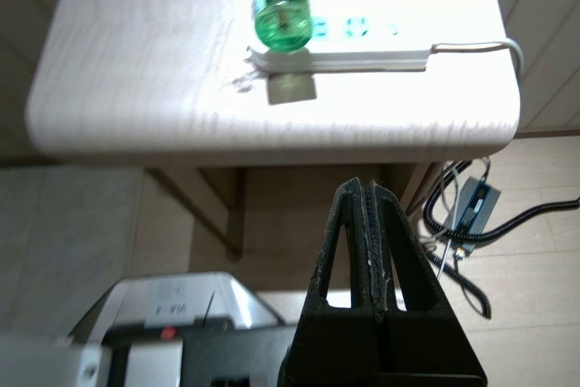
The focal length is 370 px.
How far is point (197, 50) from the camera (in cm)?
39.0
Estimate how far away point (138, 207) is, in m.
1.274
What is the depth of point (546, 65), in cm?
93.4
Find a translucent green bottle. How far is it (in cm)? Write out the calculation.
Location: (283, 22)
Edges: (255, 26), (312, 26)
Size in pixels = 312 − 255 = 57 px
Actual size ≈ 4.5 cm
Distance from the camera = focal length × actual size ÷ size in pixels = 370 × 4.5 ÷ 57 = 29.2 cm
